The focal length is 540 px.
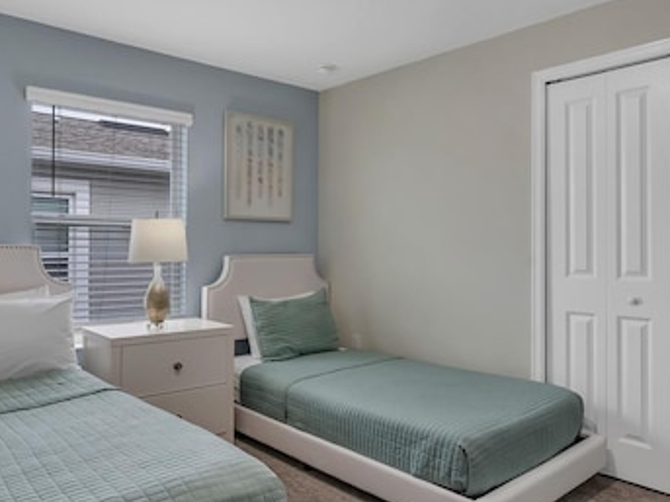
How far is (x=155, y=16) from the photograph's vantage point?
9.02ft

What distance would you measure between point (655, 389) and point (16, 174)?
10.9ft

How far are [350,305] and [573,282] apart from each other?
157cm

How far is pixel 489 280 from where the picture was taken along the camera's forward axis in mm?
3219

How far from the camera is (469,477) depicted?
205 cm

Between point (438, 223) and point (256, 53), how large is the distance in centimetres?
154

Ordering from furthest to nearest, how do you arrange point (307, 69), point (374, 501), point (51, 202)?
point (307, 69) > point (51, 202) > point (374, 501)

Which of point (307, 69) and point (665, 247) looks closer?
point (665, 247)

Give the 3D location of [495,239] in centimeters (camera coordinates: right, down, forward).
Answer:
(90, -6, 319)

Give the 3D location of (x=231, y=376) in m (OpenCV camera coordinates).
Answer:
(-0.58, 0.69, 2.95)

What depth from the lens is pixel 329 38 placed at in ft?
10.3

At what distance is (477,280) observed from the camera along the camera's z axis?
3.27m

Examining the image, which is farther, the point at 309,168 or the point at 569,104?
the point at 309,168

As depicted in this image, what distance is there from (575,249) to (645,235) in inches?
12.8

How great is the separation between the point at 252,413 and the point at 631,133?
2379mm

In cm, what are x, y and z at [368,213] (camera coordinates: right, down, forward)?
(22, -26, 387)

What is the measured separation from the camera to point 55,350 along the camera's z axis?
2223mm

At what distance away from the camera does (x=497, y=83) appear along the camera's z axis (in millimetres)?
3178

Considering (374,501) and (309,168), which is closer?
(374,501)

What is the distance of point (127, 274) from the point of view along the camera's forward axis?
3227 mm

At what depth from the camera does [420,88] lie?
3.55 metres

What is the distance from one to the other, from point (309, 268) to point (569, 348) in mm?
1826

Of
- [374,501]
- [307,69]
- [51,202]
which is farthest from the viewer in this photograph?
[307,69]
